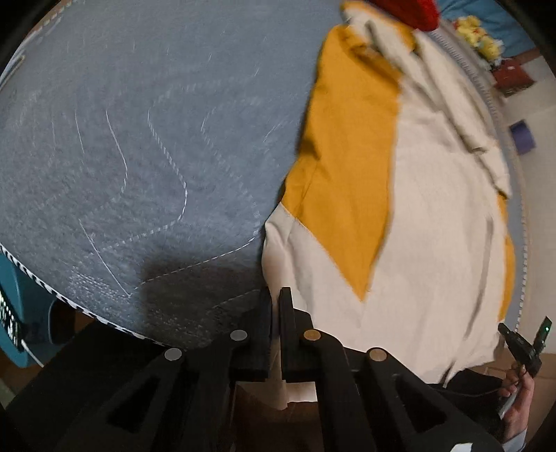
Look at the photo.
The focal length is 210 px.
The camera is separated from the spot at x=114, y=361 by 4.0 in.
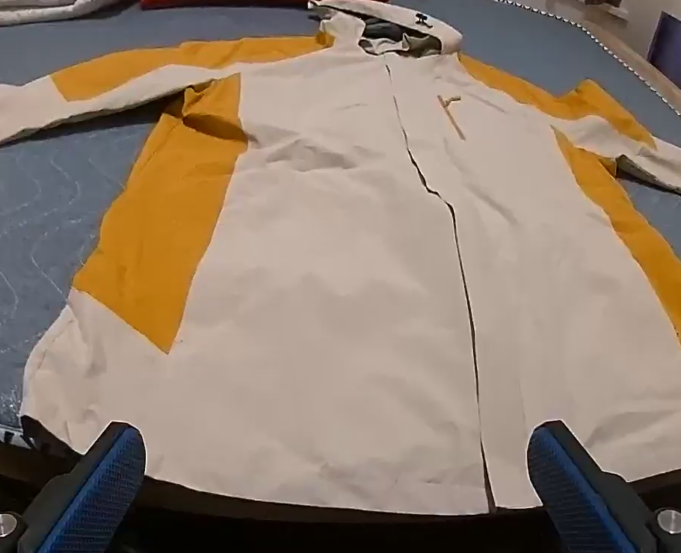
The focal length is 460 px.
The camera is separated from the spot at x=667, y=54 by 44.7 in.
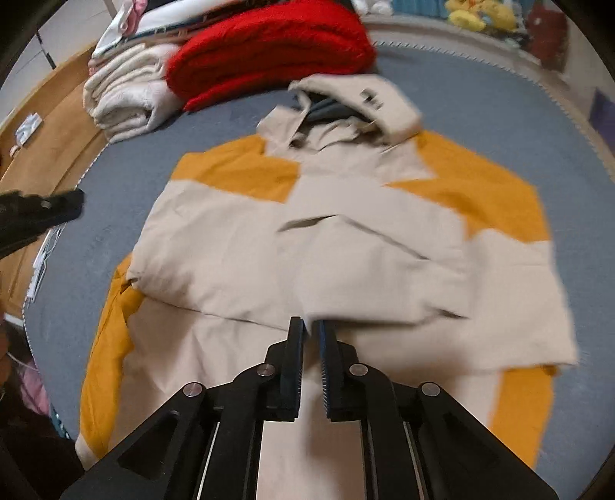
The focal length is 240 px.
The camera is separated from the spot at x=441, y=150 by 10.7 in.
